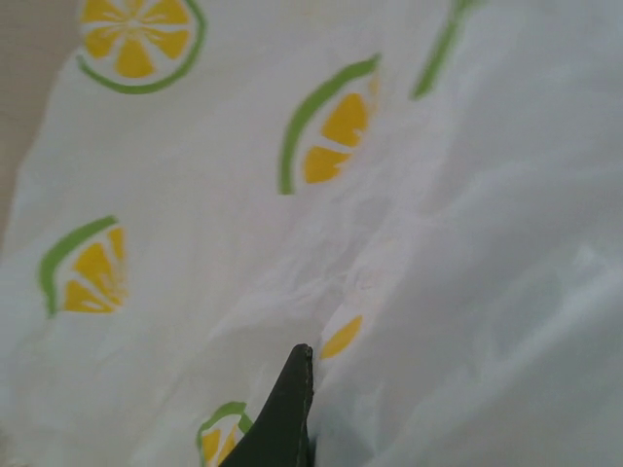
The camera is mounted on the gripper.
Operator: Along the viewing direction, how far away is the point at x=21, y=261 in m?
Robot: 0.244m.
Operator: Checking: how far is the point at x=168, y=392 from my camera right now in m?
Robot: 0.252m.
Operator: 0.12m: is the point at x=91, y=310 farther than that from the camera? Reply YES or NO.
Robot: YES.
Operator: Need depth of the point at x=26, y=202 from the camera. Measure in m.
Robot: 0.251m.
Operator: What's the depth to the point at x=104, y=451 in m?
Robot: 0.237m.
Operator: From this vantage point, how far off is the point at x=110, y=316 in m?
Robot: 0.257m.
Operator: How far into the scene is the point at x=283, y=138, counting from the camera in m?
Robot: 0.265m.
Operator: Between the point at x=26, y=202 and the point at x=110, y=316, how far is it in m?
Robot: 0.094m.
